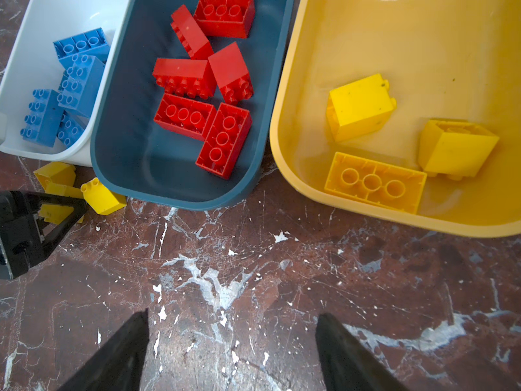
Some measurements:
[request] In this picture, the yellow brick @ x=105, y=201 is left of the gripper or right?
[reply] left
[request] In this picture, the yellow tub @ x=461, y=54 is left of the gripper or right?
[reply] right
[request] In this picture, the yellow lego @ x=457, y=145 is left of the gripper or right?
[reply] right
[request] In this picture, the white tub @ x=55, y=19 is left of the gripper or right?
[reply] left
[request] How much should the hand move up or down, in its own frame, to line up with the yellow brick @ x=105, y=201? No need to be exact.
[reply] down 3cm
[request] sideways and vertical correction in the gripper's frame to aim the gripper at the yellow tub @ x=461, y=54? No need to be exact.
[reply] right 20cm; up 11cm
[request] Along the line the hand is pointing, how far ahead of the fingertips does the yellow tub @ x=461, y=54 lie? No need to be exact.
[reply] 16cm
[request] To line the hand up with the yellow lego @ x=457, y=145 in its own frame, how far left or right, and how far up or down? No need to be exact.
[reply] right 16cm; up 5cm
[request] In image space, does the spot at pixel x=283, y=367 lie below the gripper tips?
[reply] yes
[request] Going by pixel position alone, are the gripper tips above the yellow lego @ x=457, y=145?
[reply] no
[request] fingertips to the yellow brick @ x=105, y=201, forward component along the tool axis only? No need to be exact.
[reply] 16cm
